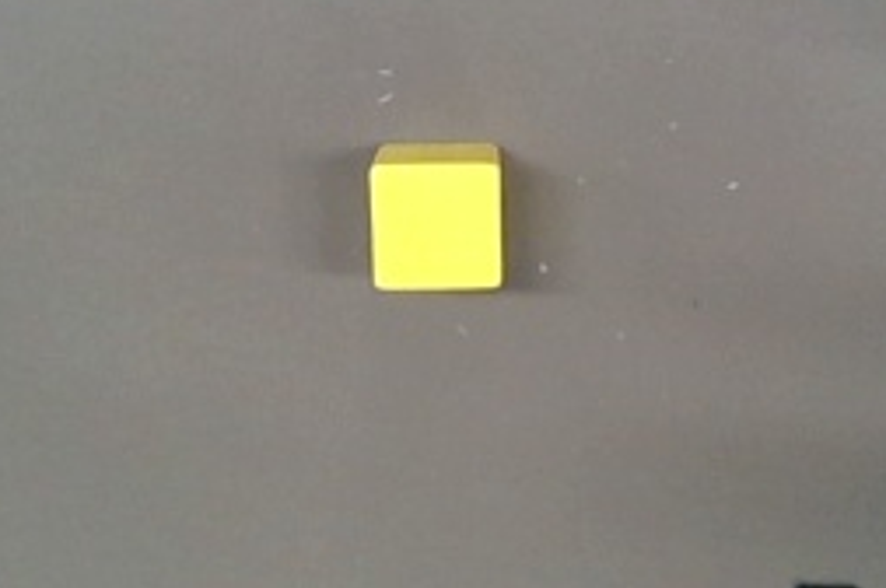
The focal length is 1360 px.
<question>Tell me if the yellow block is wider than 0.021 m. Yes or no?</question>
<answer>yes</answer>
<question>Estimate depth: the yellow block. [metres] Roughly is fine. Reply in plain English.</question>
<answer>That's 0.52 m.</answer>
